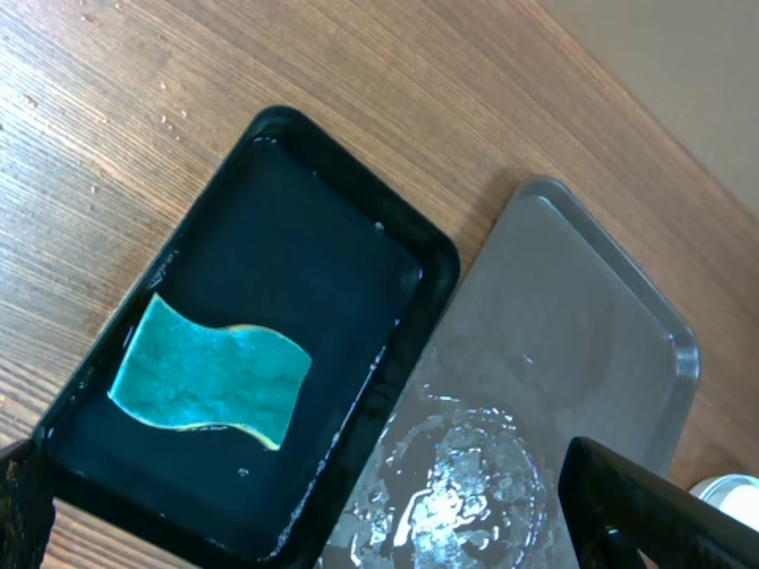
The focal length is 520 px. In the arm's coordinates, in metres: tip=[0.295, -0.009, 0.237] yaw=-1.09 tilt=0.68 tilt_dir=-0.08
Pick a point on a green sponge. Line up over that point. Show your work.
Green sponge: pixel (204, 376)
Going straight down, the gripper lands at: (156, 379)
Error right in the picture ≈ 0.029 m
Error up in the picture ≈ 0.001 m
Picture right, in the arm's axes = (cos(yaw), sin(yaw)) = (cos(-1.09), sin(-1.09)) = (0.462, -0.887)
Picture up, in the arm's axes = (-sin(yaw), cos(yaw)) = (0.887, 0.462)
Move = error right × picture right + error up × picture up = 0.029 × (0.462, -0.887) + 0.001 × (0.887, 0.462) = (0.014, -0.025) m
Goal = tip + move = (0.295, -0.009) + (0.014, -0.025) = (0.309, -0.034) m
Distance to move = √(0.014² + (-0.025)²) = 0.029 m
Lined up to begin with (within 0.02 m)? 0.029 ≥ 0.02, so no
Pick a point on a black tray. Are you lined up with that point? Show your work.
Black tray: pixel (302, 255)
Going straight down, the gripper lands at: (156, 379)
Error right in the picture ≈ 0.103 m
Error up in the picture ≈ 0.085 m
Picture right, in the arm's axes = (cos(yaw), sin(yaw)) = (cos(-1.09), sin(-1.09)) = (0.462, -0.887)
Picture up, in the arm's axes = (-sin(yaw), cos(yaw)) = (0.887, 0.462)
Move = error right × picture right + error up × picture up = 0.103 × (0.462, -0.887) + 0.085 × (0.887, 0.462) = (0.123, -0.052) m
Goal = tip + move = (0.295, -0.009) + (0.123, -0.052) = (0.418, -0.061) m
Distance to move = √(0.123² + (-0.052)²) = 0.134 m
Lined up (within 0.02 m)? 0.134 ≥ 0.02, so no
